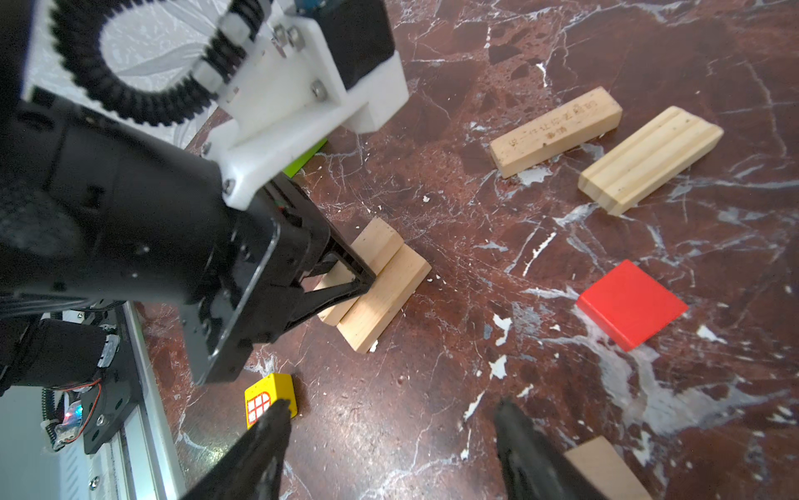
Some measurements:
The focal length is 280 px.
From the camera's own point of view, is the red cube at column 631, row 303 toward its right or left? right
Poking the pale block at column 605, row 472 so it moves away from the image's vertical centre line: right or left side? left
